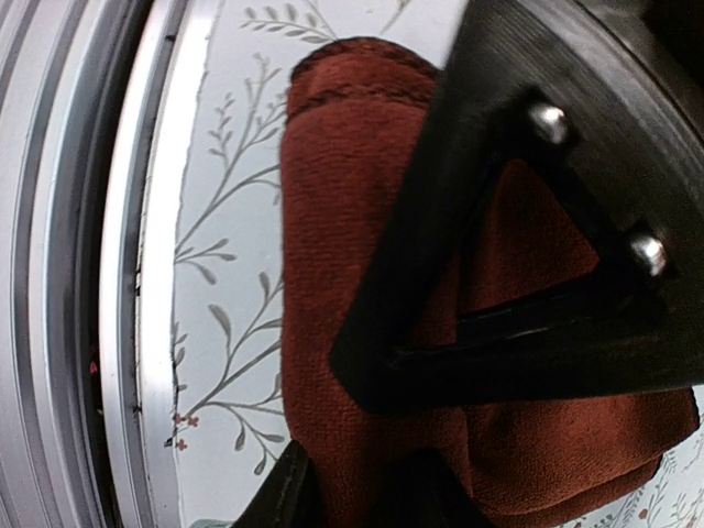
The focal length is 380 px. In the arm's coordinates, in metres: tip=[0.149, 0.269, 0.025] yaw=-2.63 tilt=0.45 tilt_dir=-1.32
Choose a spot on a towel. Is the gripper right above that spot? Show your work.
Towel: at (539, 464)
Going straight down, the gripper lands at: (358, 453)
Error right in the image ~ 0.064 m
Error up in the image ~ -0.020 m
Image right, in the arm's axes = (cos(yaw), sin(yaw)) = (cos(-2.63), sin(-2.63)) = (-0.872, -0.490)
Image up, in the arm's axes = (-sin(yaw), cos(yaw)) = (0.490, -0.872)
Move = error right * image right + error up * image up = 0.064 * (-0.872, -0.490) + (-0.020) * (0.490, -0.872) = (-0.066, -0.014) m
Goal = tip + move = (0.149, 0.269) + (-0.066, -0.014) = (0.083, 0.255) m
Length of the move = sqrt((-0.066)**2 + (-0.014)**2) = 0.067 m
Lined up (within 0.02 m)? 0.067 >= 0.02, so no
